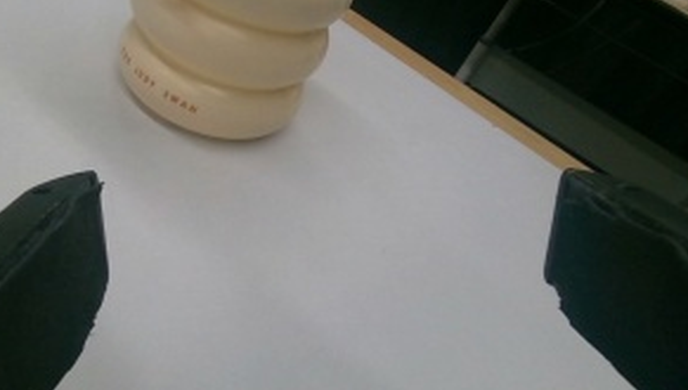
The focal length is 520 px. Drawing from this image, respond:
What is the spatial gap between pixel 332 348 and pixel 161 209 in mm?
90

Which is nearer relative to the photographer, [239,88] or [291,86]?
[239,88]

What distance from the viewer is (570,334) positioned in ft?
0.923

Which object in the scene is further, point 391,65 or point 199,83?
point 391,65

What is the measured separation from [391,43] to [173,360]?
0.434 metres

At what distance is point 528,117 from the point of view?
177.1cm

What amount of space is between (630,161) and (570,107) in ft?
0.786

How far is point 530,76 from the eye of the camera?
171.8 centimetres

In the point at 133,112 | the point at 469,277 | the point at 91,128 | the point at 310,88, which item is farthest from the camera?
the point at 310,88

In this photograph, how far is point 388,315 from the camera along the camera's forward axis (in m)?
0.231

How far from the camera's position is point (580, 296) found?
0.297ft

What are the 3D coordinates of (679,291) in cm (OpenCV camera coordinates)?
(4.3, 1.2, 7.3)

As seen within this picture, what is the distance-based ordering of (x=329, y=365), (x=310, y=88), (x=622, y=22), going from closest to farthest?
(x=329, y=365) < (x=310, y=88) < (x=622, y=22)

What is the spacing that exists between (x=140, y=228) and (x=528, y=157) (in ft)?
1.041

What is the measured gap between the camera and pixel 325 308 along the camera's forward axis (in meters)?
0.216

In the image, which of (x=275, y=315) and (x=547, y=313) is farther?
(x=547, y=313)

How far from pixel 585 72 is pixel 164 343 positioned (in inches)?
70.58

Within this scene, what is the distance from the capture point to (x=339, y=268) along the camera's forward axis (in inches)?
9.33

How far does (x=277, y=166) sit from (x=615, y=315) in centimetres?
20.2

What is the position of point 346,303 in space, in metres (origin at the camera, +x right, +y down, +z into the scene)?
(0.000, 0.046, 0.224)

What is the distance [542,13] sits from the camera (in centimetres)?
167.0

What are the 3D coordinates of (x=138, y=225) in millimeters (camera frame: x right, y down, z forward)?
(-83, 12, 200)

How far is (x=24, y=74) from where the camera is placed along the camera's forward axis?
0.750 feet
